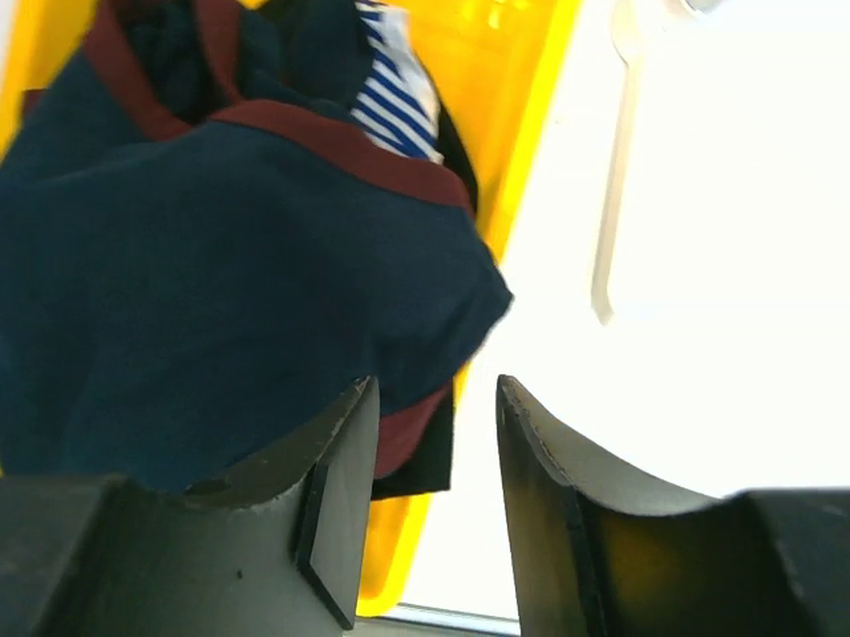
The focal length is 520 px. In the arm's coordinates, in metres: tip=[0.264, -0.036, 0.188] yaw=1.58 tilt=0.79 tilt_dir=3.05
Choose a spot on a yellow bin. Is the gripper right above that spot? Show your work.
Yellow bin: at (492, 53)
Spot straight below the gripper: (425, 362)
Gap right in the picture: about 0.048 m
Gap up in the picture: about 0.161 m
Picture right, in the arm's axes = (cos(yaw), sin(yaw)) = (cos(1.58), sin(1.58)) = (-0.009, 1.000)
Picture up, in the arm's axes = (-sin(yaw), cos(yaw)) = (-1.000, -0.009)
Move = gap right * picture right + gap up * picture up = 0.048 * (-0.009, 1.000) + 0.161 * (-1.000, -0.009) = (-0.161, 0.047) m
Target = tip + move = (0.264, -0.036) + (-0.161, 0.047) = (0.103, 0.011) m
Length of the move = sqrt((-0.161)^2 + 0.047^2) = 0.168 m
Lined up (within 0.02 m)? 0.168 >= 0.02, so no
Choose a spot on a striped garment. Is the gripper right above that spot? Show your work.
Striped garment: at (396, 105)
Spot straight below the gripper: (425, 362)
Gap right in the picture: about -0.008 m
Gap up in the picture: about 0.125 m
Picture right, in the arm's axes = (cos(yaw), sin(yaw)) = (cos(1.58), sin(1.58)) = (-0.009, 1.000)
Picture up, in the arm's axes = (-sin(yaw), cos(yaw)) = (-1.000, -0.009)
Move = gap right * picture right + gap up * picture up = -0.008 * (-0.009, 1.000) + 0.125 * (-1.000, -0.009) = (-0.125, -0.009) m
Target = tip + move = (0.264, -0.036) + (-0.125, -0.009) = (0.139, -0.045) m
Length of the move = sqrt((-0.125)^2 + (-0.009)^2) = 0.125 m
Lined up (within 0.02 m)? 0.125 >= 0.02, so no
